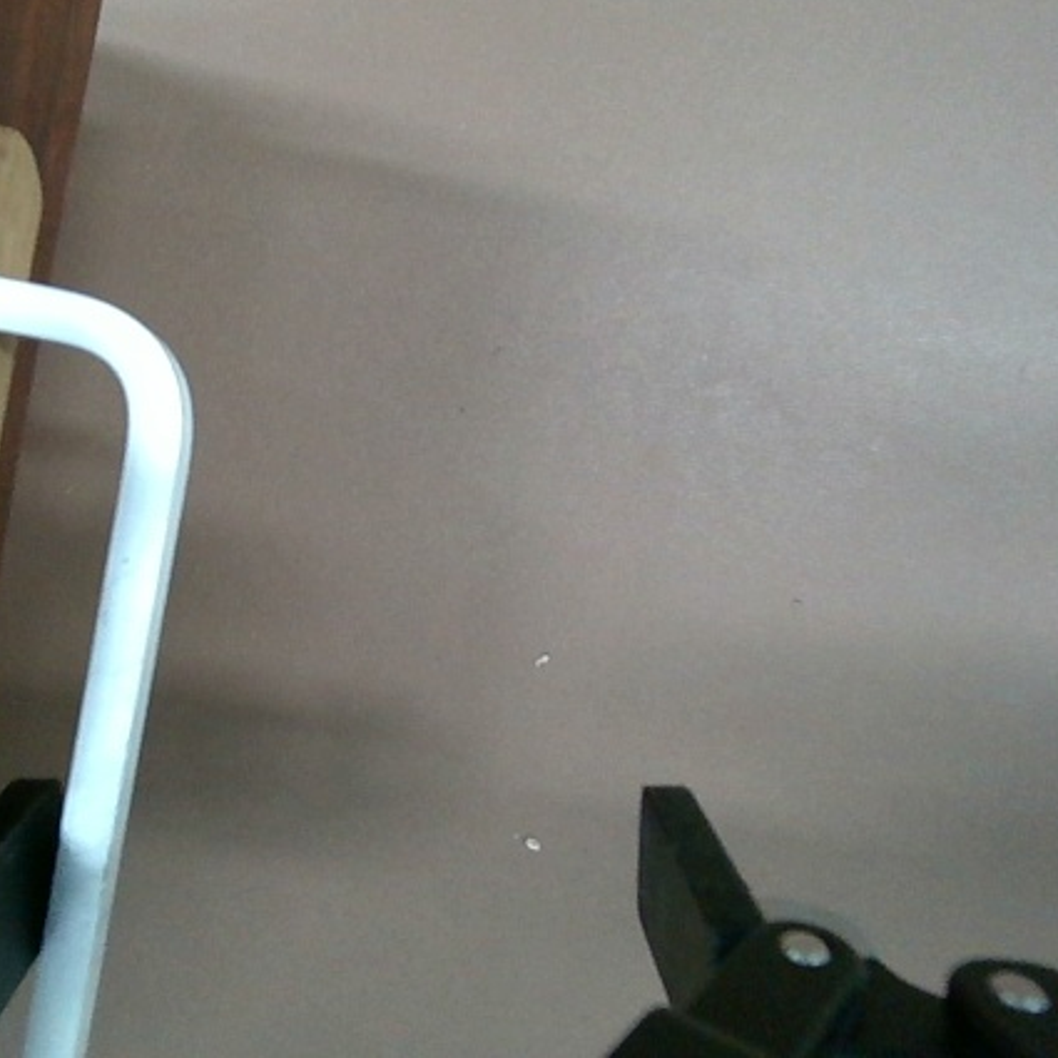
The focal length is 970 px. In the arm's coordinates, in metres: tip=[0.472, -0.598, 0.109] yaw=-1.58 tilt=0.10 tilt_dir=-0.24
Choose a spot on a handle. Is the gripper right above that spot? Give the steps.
Handle: at (123, 613)
Where the gripper would land: (372, 688)
Error right in the image ~ -0.028 m
Error up in the image ~ 0.044 m
Image right, in the arm's axes = (cos(yaw), sin(yaw)) = (cos(-1.58), sin(-1.58)) = (-0.009, -1.000)
Image up, in the arm's axes = (-sin(yaw), cos(yaw)) = (1.000, -0.009)
Move = error right * image right + error up * image up = -0.028 * (-0.009, -1.000) + 0.044 * (1.000, -0.009) = (0.044, 0.028) m
Target = tip + move = (0.472, -0.598) + (0.044, 0.028) = (0.516, -0.570) m
Length of the move = sqrt(0.044**2 + 0.028**2) = 0.052 m
Lined up (within 0.02 m)? 0.052 >= 0.02, so no
